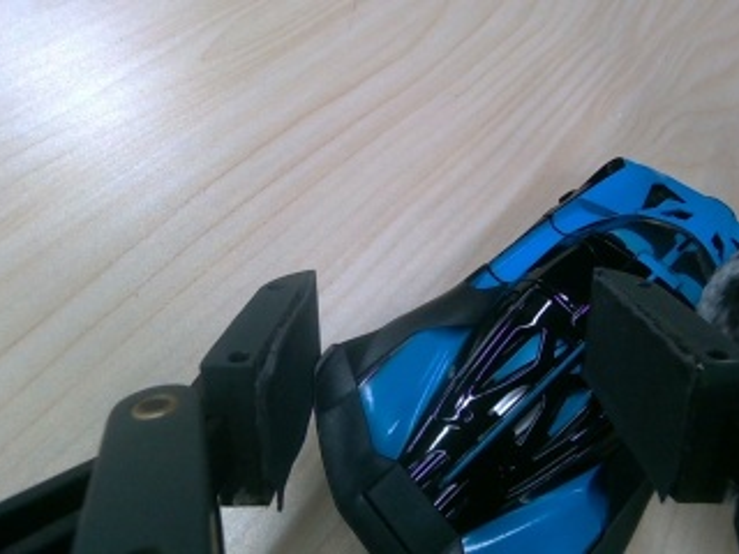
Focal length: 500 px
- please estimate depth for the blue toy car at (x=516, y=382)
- roughly 4.1 inches
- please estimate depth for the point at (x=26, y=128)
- roughly 6.8 inches
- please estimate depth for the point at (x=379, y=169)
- roughly 6.9 inches
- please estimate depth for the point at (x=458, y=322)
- roughly 4.4 inches
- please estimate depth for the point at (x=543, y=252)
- roughly 4.9 inches
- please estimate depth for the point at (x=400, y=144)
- roughly 7.2 inches
